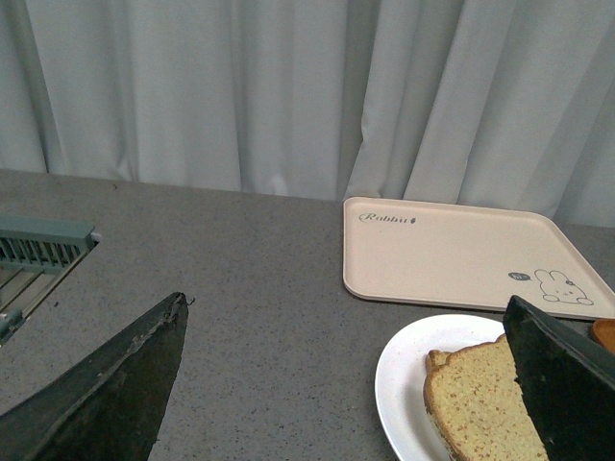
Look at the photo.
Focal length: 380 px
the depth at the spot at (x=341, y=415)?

36.4 centimetres.

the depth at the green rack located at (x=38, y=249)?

59.9 centimetres.

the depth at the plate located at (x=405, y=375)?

38.2 centimetres.

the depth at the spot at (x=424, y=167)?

65.7 centimetres.

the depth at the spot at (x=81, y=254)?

59.2 centimetres.

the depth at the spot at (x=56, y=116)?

67.7 centimetres.

